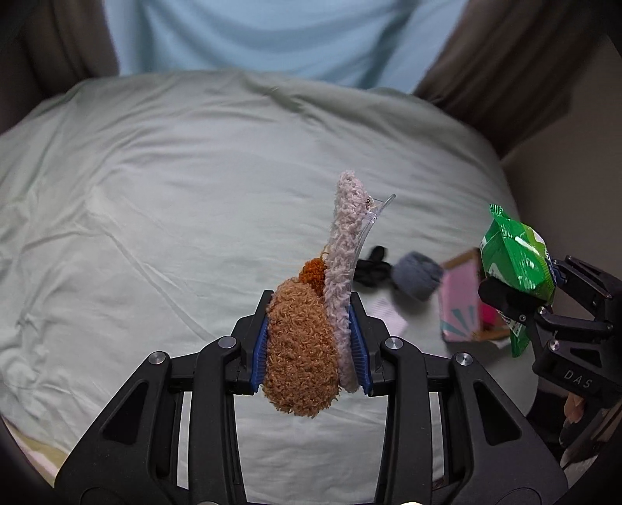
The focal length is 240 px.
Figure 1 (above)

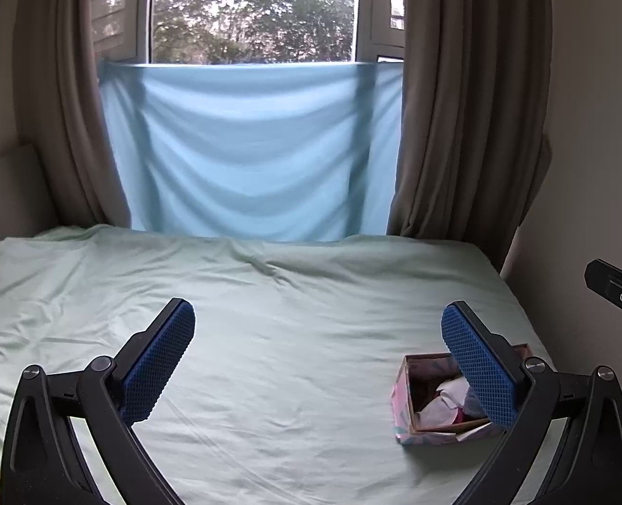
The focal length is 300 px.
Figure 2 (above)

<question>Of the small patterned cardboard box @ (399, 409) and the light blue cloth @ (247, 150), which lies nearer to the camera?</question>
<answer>small patterned cardboard box</answer>
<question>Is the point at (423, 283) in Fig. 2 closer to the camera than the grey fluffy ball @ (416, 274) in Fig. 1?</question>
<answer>No.</answer>
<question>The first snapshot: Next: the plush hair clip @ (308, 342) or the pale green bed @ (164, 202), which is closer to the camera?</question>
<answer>plush hair clip</answer>
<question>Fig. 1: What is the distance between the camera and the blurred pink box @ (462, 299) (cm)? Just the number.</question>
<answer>36</answer>
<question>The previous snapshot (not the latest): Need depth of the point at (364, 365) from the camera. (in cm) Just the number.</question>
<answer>7</answer>
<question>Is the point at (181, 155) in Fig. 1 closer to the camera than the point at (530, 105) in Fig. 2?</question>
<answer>Yes.</answer>
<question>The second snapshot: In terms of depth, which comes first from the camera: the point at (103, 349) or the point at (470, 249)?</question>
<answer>point at (103, 349)</answer>
